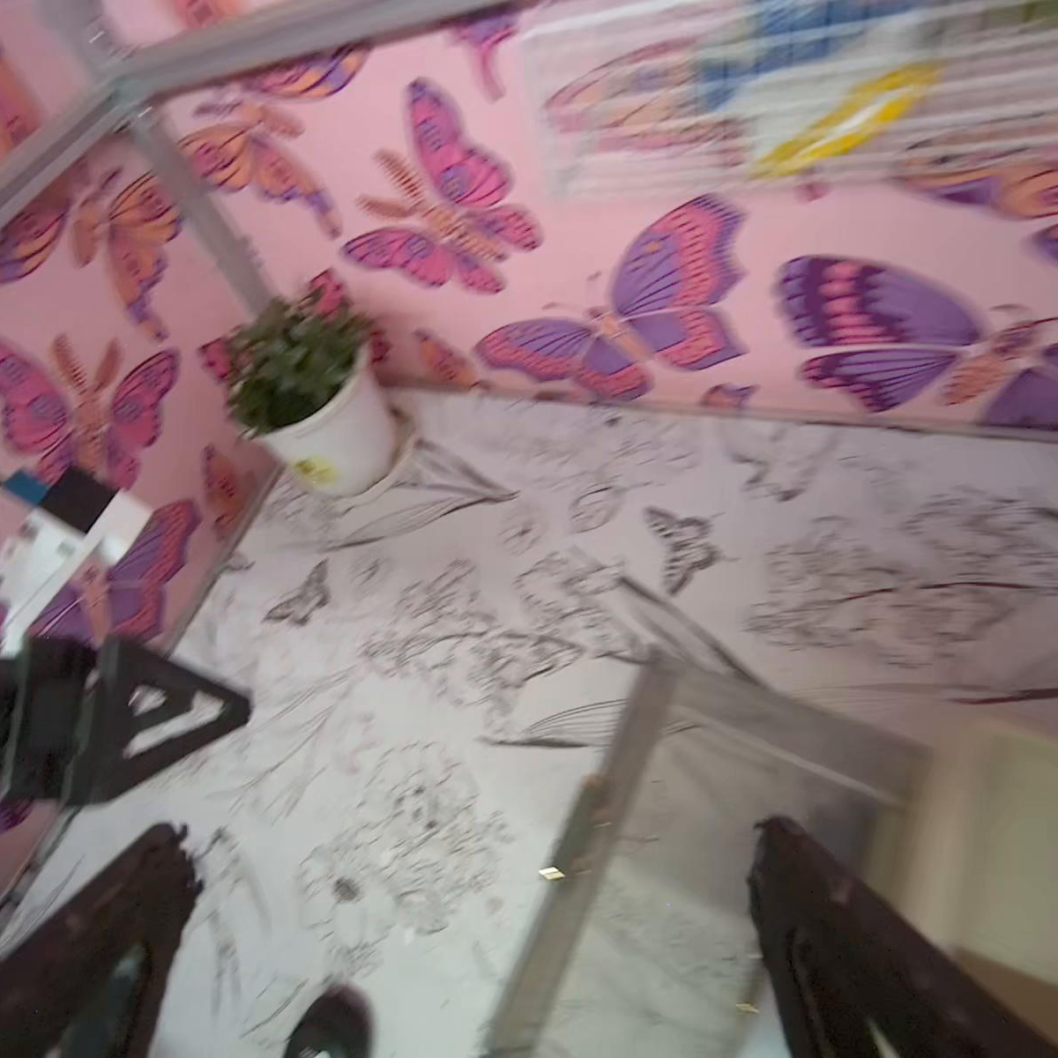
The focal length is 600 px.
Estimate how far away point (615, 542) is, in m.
0.590
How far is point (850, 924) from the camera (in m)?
0.073
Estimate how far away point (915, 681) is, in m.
0.448
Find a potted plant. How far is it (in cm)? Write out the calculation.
Pixel: (309, 402)
Opposite edges: (233, 415), (377, 382)
Span in pixels = √((377 − 233)² + (415 − 382)²) = 148 px
Real span ≈ 15.5 cm
Distance from the camera = focal length × real span / span in pixels = 600 × 15.5 / 148 = 62.8 cm
